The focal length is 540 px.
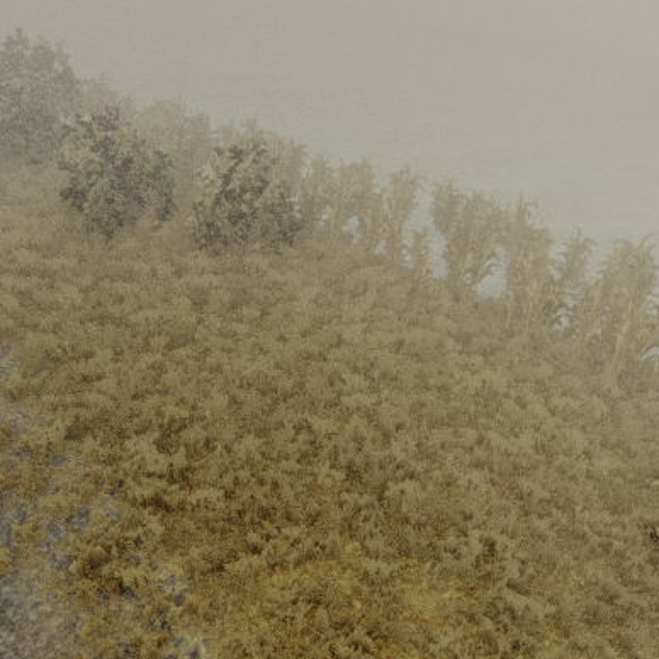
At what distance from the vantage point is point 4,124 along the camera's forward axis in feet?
63.1

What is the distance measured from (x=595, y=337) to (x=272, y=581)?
8.84m

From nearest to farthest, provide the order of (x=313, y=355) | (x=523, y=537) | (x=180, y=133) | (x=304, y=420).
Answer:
(x=523, y=537)
(x=304, y=420)
(x=313, y=355)
(x=180, y=133)

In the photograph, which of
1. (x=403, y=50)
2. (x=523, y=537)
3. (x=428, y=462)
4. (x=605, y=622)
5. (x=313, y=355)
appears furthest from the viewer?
(x=403, y=50)

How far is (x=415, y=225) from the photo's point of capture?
64.2 ft

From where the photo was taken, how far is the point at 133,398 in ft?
33.2

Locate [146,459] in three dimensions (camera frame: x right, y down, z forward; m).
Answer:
(-2.74, 2.02, 8.23)

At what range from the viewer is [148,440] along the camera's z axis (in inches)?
351

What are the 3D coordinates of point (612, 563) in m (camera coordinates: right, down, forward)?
(4.25, 3.50, 7.43)

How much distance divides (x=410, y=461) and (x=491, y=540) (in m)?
1.86

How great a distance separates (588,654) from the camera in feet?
20.5

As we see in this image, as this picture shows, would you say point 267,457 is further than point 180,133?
No

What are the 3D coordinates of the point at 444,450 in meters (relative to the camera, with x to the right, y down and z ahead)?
(2.09, 2.24, 9.49)

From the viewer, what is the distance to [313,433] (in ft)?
31.9

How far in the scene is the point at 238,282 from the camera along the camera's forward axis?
13236mm

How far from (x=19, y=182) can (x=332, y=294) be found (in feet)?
35.7

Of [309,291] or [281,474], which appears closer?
[281,474]

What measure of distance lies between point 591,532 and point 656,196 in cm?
2242

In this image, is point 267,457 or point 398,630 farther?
point 267,457
